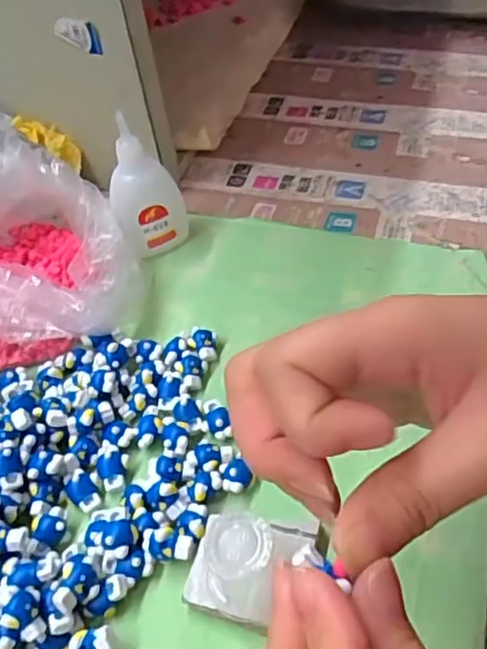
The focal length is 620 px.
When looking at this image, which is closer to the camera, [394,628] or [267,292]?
[394,628]

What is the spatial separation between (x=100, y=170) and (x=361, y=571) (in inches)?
14.40

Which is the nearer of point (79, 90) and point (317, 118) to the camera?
point (79, 90)

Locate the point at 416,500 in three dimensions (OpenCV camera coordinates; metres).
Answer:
(0.047, 0.047, 0.165)

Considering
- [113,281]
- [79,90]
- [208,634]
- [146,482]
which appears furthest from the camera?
[79,90]

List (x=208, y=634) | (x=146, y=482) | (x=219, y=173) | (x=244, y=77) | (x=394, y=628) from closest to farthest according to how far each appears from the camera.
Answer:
(x=394, y=628) < (x=208, y=634) < (x=146, y=482) < (x=219, y=173) < (x=244, y=77)

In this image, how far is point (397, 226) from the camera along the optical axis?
39.9cm

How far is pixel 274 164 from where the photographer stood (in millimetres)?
455

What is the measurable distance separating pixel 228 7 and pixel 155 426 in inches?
18.02

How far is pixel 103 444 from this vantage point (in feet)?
1.04

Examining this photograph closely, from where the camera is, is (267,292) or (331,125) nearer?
(267,292)

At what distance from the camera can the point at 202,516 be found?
0.932 ft

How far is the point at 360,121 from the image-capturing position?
0.48 m

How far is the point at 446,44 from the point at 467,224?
8.81 inches

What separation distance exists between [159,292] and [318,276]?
0.329 ft

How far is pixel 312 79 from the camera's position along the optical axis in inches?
20.64

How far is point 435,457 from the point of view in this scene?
165mm

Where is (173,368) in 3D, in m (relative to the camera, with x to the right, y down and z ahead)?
(-0.038, 0.024, 0.340)

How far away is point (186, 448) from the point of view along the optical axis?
30.9cm

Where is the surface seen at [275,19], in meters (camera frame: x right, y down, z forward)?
(0.031, -0.287, 0.569)

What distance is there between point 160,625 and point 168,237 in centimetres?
23.0

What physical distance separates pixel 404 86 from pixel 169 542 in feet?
1.32

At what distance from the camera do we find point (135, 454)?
0.32 metres
